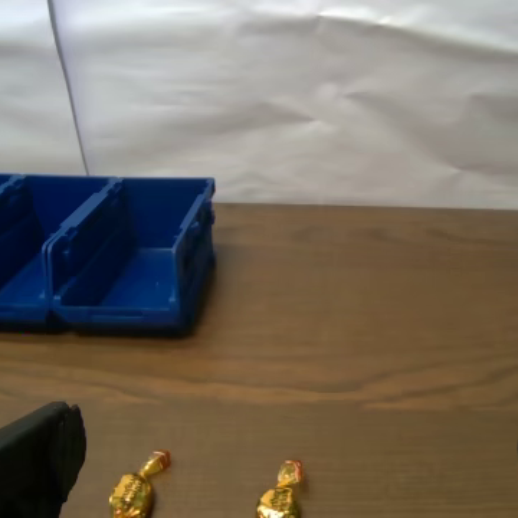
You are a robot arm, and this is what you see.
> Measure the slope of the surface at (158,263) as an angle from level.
Around 2 degrees
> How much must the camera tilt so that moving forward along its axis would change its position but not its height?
Around 30 degrees
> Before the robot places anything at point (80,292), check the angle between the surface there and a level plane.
Around 87 degrees
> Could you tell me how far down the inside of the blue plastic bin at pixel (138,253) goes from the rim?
Around 78 mm
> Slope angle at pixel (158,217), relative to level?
Around 85 degrees
